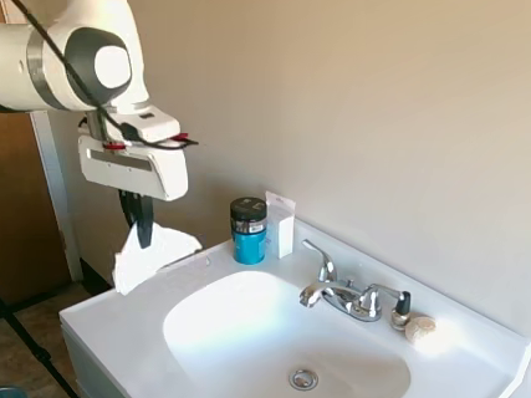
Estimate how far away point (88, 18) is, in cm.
56.6
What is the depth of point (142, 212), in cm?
73.6
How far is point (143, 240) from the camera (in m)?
0.763
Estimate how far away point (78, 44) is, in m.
0.531
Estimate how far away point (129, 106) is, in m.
0.648
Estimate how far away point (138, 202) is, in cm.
72.6
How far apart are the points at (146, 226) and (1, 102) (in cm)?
25.0
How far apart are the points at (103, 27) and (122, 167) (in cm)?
18.6
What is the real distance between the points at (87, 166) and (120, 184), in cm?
7.5
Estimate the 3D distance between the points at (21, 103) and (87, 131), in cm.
16.6
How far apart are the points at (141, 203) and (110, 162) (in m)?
0.072
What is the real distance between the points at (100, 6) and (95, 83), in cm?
11.0
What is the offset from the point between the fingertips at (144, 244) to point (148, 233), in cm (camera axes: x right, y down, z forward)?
1.0, -1.7, -1.5
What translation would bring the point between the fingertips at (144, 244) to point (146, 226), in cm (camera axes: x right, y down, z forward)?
0.9, -2.5, -2.5
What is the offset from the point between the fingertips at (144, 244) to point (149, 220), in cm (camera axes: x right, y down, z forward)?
1.4, -3.5, -2.4
